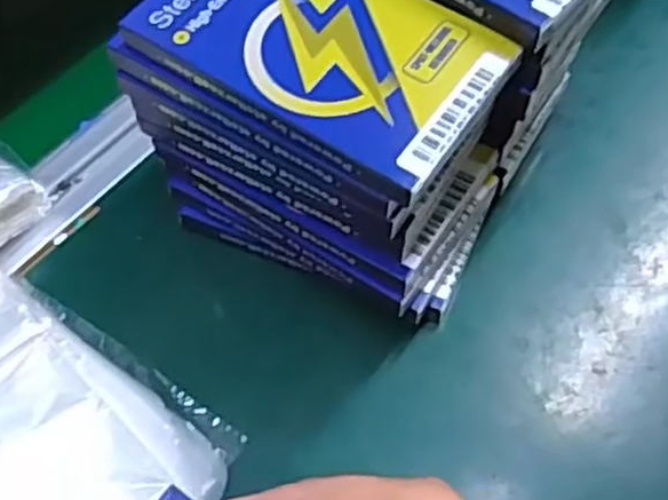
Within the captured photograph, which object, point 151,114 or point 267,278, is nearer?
point 151,114

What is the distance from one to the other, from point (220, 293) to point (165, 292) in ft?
0.085

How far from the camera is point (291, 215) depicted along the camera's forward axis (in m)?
0.340

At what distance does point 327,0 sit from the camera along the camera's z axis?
12.11 inches

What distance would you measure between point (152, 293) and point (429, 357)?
0.432ft

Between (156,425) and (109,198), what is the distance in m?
0.134

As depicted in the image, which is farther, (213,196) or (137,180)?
(137,180)

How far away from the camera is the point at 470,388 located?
35.5 centimetres

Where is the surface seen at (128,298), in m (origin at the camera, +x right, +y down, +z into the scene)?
(-0.096, 0.022, 0.379)

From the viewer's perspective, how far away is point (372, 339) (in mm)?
361

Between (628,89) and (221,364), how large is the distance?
26.0 centimetres

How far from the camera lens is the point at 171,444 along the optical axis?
323mm

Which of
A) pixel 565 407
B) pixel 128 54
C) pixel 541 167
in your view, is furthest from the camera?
pixel 541 167

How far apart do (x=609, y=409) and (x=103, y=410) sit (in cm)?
21.0

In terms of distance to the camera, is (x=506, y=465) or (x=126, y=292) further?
(x=126, y=292)

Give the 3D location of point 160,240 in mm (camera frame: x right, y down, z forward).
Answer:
(-85, -5, 397)

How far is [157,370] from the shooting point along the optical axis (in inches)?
14.02

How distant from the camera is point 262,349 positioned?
363mm

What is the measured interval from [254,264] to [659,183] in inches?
8.06

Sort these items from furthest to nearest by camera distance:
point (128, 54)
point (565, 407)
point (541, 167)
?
point (541, 167), point (565, 407), point (128, 54)

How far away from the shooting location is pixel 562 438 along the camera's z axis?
1.117ft

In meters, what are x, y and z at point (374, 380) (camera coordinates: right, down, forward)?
(0.017, 0.056, 0.352)

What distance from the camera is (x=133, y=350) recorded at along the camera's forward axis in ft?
1.184
